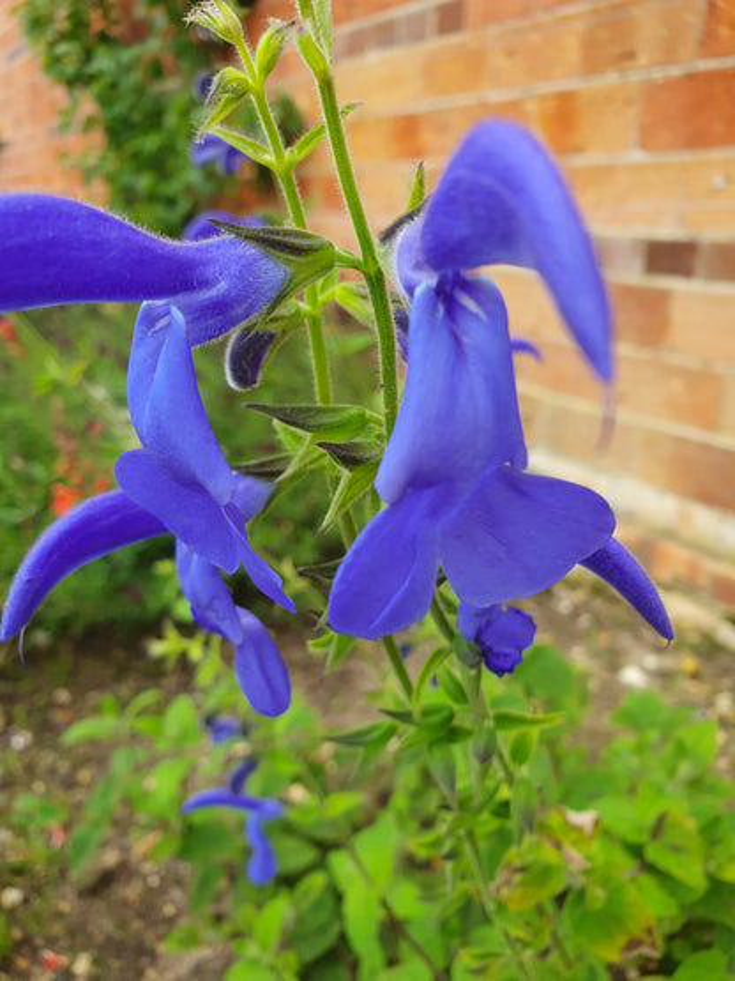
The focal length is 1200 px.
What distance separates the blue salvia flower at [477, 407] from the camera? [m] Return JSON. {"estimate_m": 0.116}
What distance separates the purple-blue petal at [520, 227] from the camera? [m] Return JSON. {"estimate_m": 0.106}
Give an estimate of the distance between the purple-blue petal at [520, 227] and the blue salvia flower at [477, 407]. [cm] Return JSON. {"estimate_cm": 1.8}
